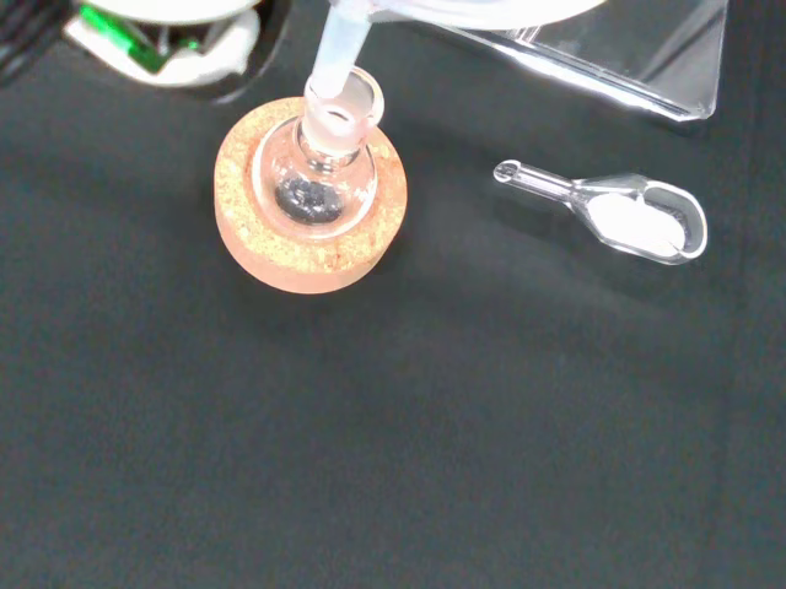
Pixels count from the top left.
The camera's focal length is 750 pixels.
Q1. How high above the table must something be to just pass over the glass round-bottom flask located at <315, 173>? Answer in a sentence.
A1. Its top is 0.087 m up.

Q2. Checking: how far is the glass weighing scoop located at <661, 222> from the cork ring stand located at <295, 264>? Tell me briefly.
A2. Approximately 0.182 m.

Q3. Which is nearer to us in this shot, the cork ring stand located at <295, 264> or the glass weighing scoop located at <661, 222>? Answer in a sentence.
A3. The cork ring stand is the nearer one.

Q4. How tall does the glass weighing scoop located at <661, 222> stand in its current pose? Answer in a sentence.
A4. It's 0.021 m tall.

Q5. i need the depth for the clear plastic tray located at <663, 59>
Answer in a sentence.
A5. The depth is 0.406 m.

